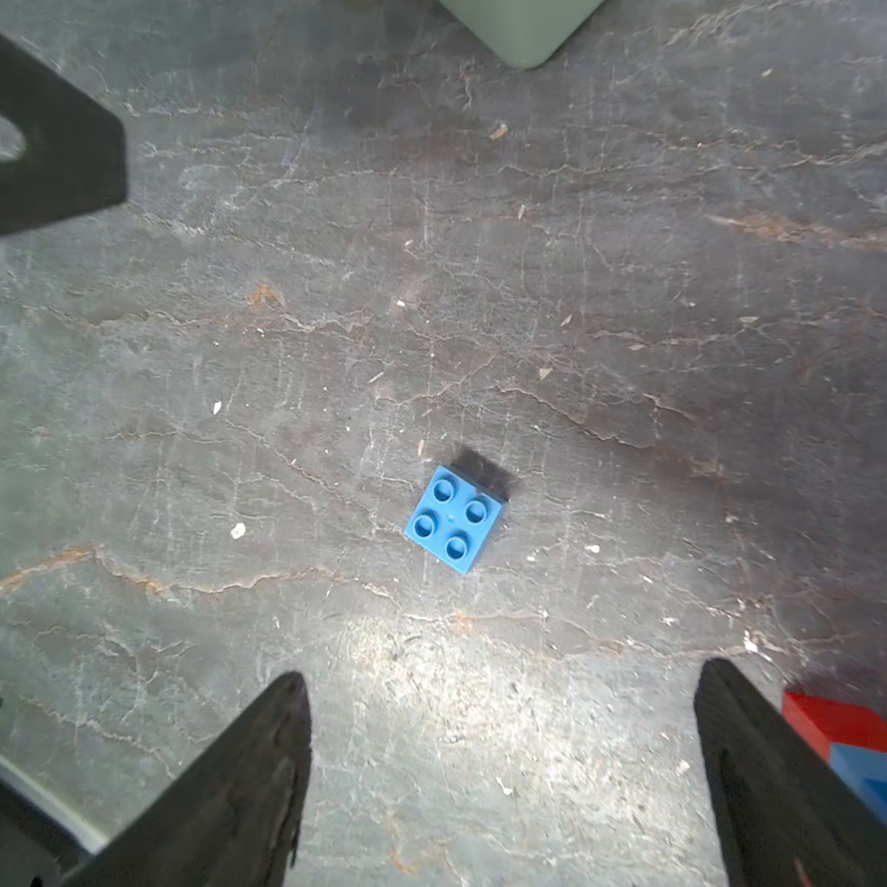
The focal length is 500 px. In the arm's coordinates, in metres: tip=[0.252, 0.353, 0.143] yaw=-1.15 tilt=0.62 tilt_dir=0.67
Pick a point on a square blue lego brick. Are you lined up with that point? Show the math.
Square blue lego brick: pixel (457, 512)
Going straight down, the gripper lands at: (551, 596)
Gap right in the picture: about -0.037 m
Gap up in the picture: about 0.034 m
Picture right, in the arm's axes = (cos(yaw), sin(yaw)) = (cos(-1.15), sin(-1.15)) = (0.408, -0.913)
Picture up, in the arm's axes = (-sin(yaw), cos(yaw)) = (0.913, 0.408)
Move = gap right * picture right + gap up * picture up = -0.037 * (0.408, -0.913) + 0.034 * (0.913, 0.408) = (0.016, 0.048) m
New position = tip + move = (0.252, 0.353) + (0.016, 0.048) = (0.268, 0.401) m
Distance to move = sqrt(0.016^2 + 0.048^2) = 0.051 m
Lined up (within 0.02 m)? 0.051 >= 0.02, so no
